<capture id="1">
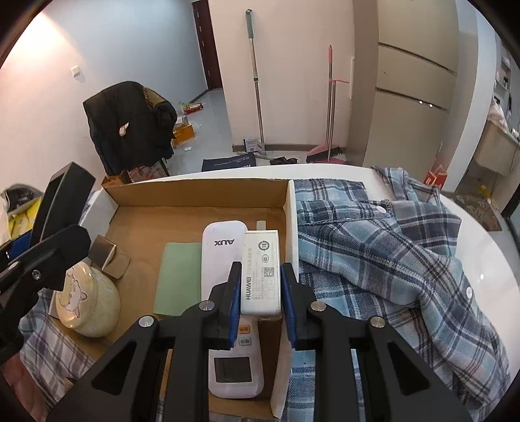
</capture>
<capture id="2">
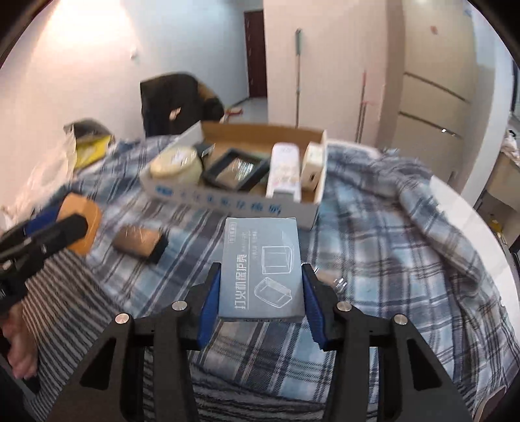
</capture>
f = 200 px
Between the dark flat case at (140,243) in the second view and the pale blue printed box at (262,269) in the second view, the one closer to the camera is the pale blue printed box.
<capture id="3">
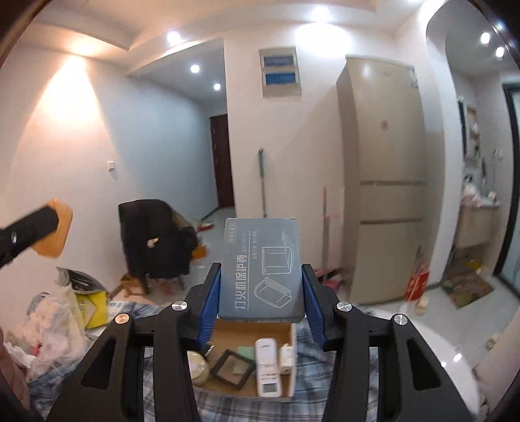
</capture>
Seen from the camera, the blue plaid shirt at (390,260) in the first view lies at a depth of 13.3cm.
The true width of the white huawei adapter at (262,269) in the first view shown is 1.9cm.
